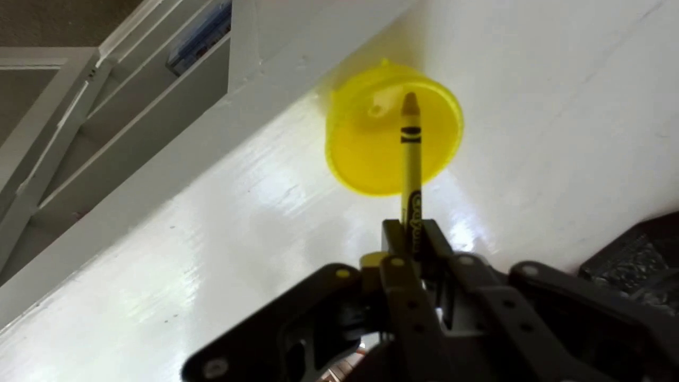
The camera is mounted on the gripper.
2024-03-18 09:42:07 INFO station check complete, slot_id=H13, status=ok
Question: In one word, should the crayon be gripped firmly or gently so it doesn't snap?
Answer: Gently

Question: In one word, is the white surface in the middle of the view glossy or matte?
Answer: Glossy

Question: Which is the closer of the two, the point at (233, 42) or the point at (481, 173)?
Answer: point at (481, 173)

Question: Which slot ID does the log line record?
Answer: Slot H13

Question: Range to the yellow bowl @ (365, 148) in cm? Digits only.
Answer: 17.8

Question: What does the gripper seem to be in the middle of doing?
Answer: Moving a crayon to or from a container

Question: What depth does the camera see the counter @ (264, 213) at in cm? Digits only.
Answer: 22.3

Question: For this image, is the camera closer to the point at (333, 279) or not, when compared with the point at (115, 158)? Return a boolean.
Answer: true

